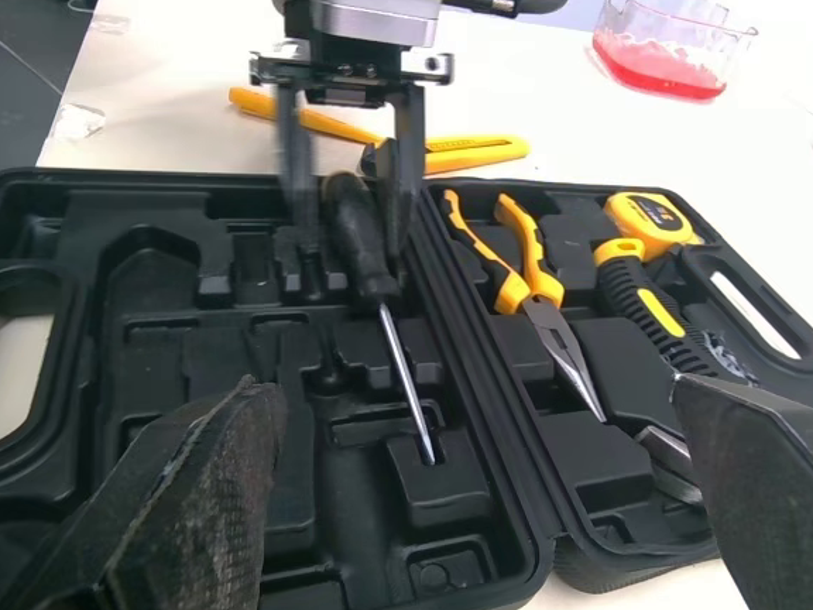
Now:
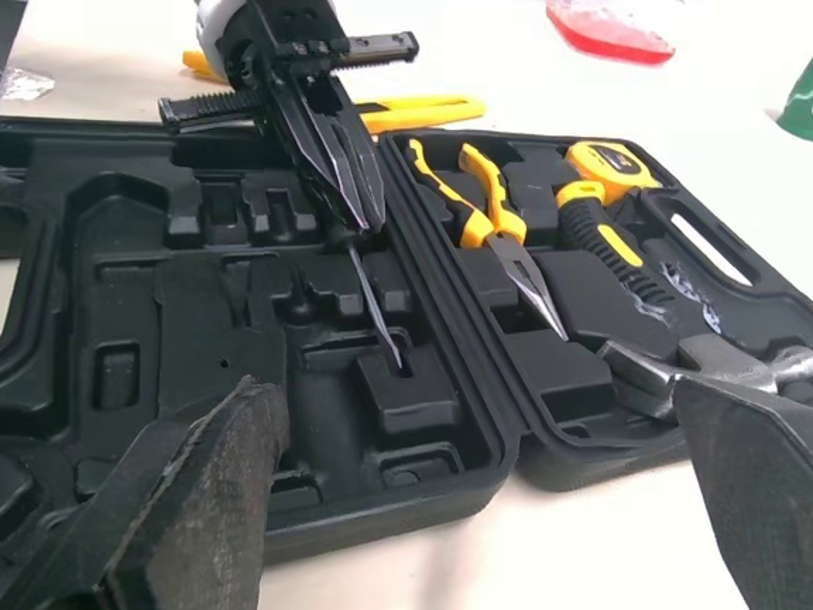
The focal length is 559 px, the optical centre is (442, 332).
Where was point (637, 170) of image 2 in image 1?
[678, 224]
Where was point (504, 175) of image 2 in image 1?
[541, 230]
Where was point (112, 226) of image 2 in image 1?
[143, 283]
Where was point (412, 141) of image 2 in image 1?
[448, 192]
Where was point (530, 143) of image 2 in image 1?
[568, 193]
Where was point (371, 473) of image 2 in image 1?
[398, 569]
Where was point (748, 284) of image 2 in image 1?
[796, 357]
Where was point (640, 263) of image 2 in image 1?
[681, 333]
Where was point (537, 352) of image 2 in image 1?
[573, 436]
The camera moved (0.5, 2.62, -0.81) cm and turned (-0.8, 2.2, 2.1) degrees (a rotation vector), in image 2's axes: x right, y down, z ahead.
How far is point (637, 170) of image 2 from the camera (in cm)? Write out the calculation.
Match in image 1: (678, 224)
Lens distortion: small
With the camera's turn undone = (678, 224) rotated by (0.8, -2.2, -2.1) degrees = (650, 209)
Shift in y = 209 - 170 = 39 px
Pixels from centre = 209 - 332 = -123 px
Depth = (focal length · move down - pixels from centre · move ahead) / shift = (559 · 2.62 - (-123) · (-0.81)) / 39 = (1464.58 - 99.63) / 39 = 1364.95 / 39 = 35.0 cm
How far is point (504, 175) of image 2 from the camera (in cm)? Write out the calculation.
Match in image 1: (541, 230)
Lens distortion: small
With the camera's turn undone = (541, 230) rotated by (0.8, -2.2, -2.1) degrees = (515, 219)
Shift in y = 219 - 175 = 44 px
Pixels from centre = 219 - 332 = -113 px
Depth = (focal length · move down - pixels from centre · move ahead) / shift = (559 · 2.62 - (-113) · (-0.81)) / 44 = (1464.58 - 91.53) / 44 = 1373.05 / 44 = 31.2 cm
